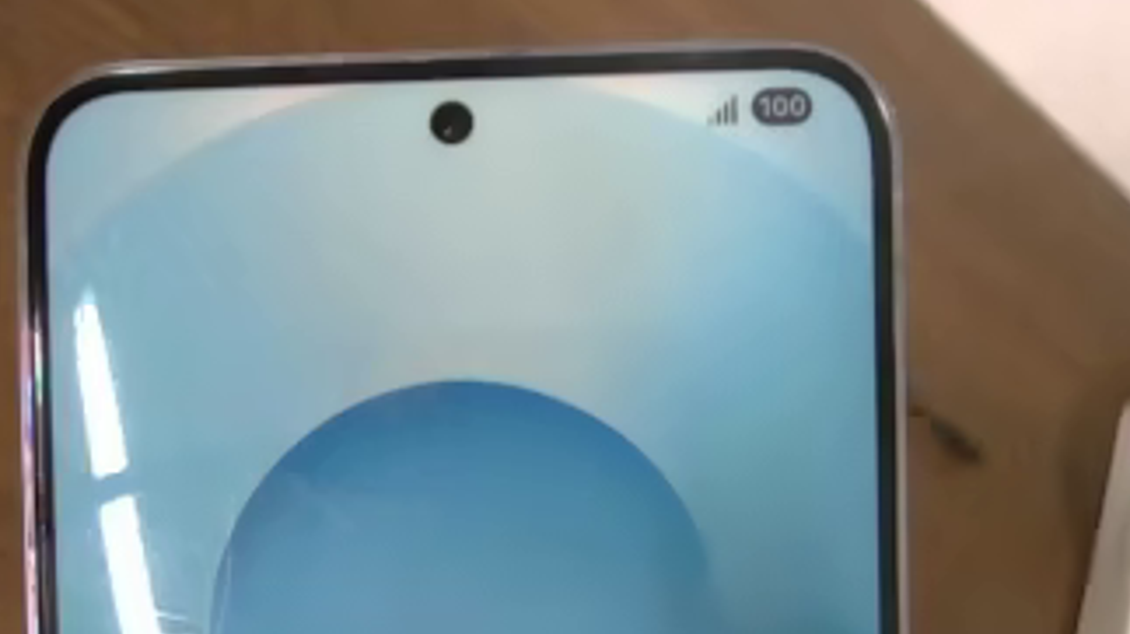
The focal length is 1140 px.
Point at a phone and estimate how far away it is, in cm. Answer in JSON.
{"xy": [463, 324], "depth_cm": 9.1}
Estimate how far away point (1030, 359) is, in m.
0.525
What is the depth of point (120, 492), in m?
0.092
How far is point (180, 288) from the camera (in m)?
0.092
